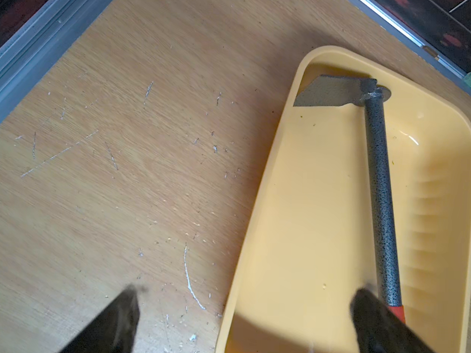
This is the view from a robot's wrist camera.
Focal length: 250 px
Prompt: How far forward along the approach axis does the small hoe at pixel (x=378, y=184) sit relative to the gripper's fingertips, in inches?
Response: The small hoe at pixel (x=378, y=184) is 7.4 inches ahead.

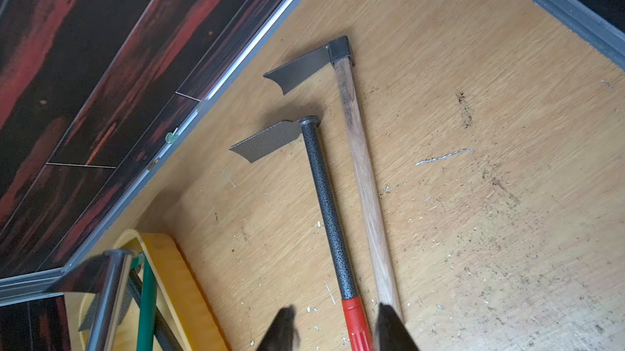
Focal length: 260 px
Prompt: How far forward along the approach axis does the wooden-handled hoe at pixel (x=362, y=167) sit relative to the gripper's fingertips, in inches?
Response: The wooden-handled hoe at pixel (x=362, y=167) is 9.6 inches ahead.

